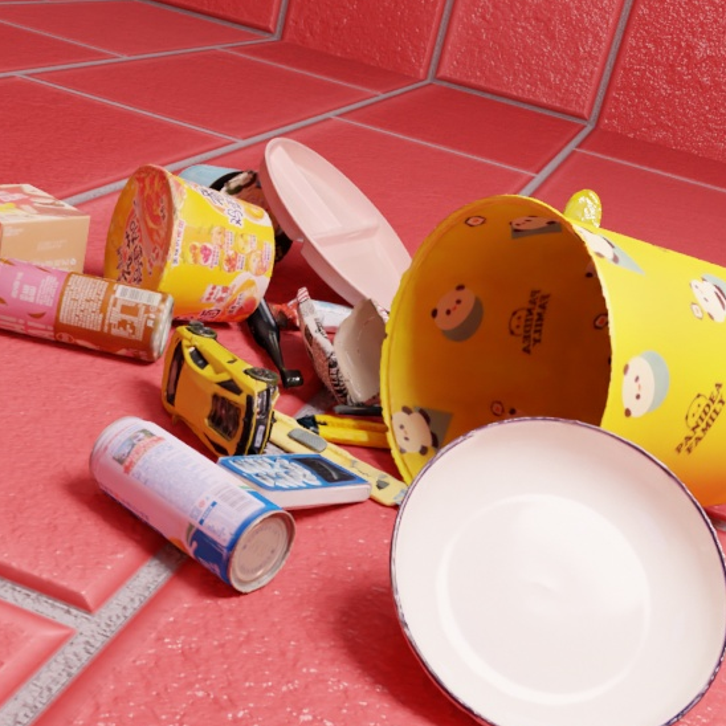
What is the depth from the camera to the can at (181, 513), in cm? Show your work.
Edge pixels: (96, 440), (283, 564)
True span across the line of sight ≈ 13.6 cm
Apparent span = sqrt((283 - 96)^2 + (564 - 440)^2) = 224 px
Focal length ≈ 1220 px
Distance from the camera = focal length * true span / apparent span = 1220 * 13.6 / 224 = 74.1 cm
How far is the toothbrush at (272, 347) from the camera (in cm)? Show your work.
Edge pixels: (258, 301), (299, 386)
True span across the line of sight ≈ 8.3 cm
Apparent span = sqrt((299 - 258)^2 + (386 - 301)^2) = 94 px
Distance from the camera = focal length * true span / apparent span = 1220 * 8.3 / 94 = 107.7 cm
